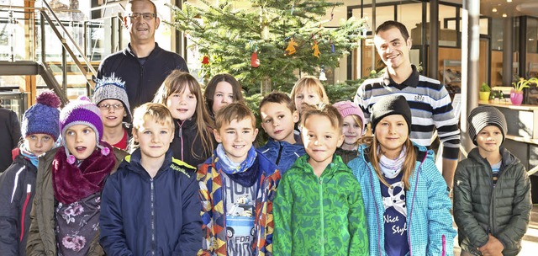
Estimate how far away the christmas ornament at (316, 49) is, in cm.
663.7
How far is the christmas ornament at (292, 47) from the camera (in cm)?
661.7
